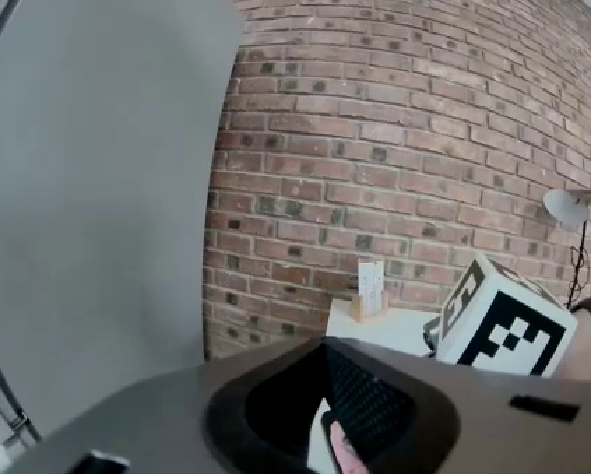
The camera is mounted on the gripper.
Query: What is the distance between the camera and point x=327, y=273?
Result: 22.0 in.
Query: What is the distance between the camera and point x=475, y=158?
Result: 17.2 in.
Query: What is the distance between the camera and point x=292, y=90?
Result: 20.4 in.
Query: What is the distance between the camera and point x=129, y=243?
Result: 12.6 in.
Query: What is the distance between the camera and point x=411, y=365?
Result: 2.6 in.
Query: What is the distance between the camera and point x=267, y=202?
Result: 22.5 in.
